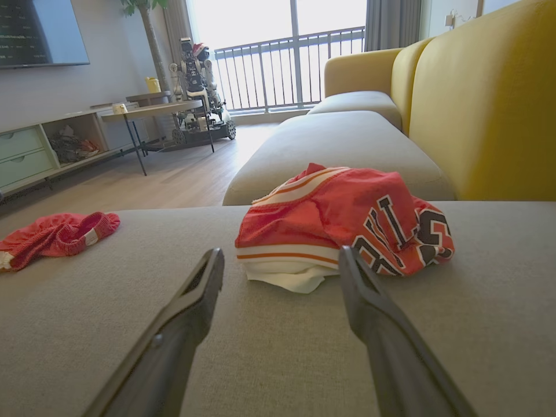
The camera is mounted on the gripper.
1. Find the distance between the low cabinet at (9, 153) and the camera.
about 1.816 m
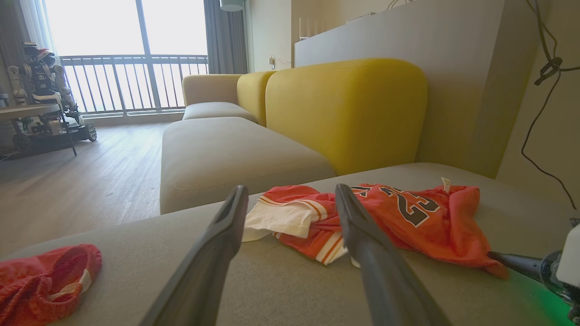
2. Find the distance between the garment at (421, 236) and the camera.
about 0.304 m
